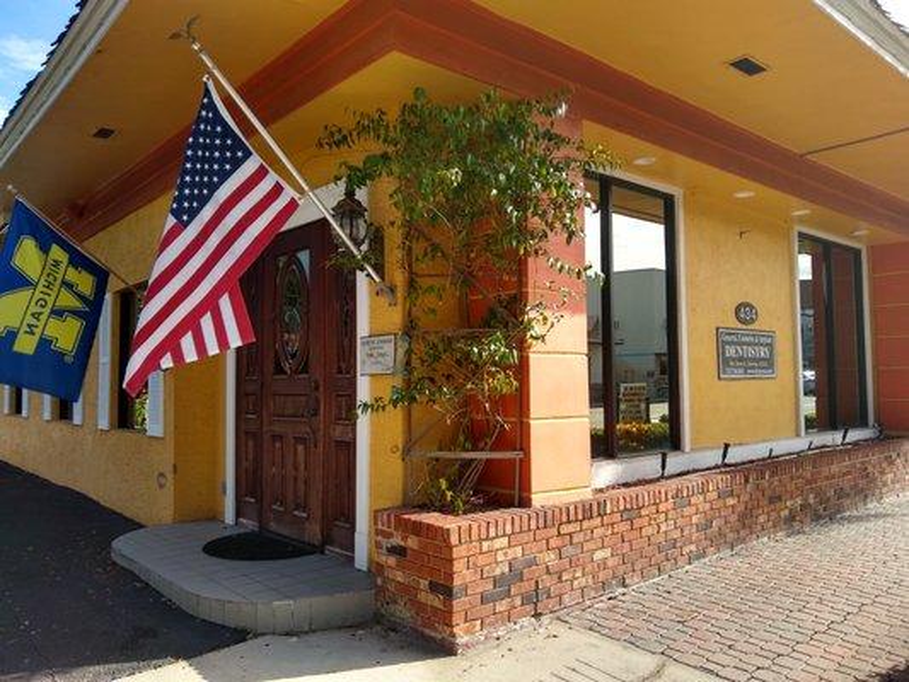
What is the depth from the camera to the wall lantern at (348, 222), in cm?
460.9
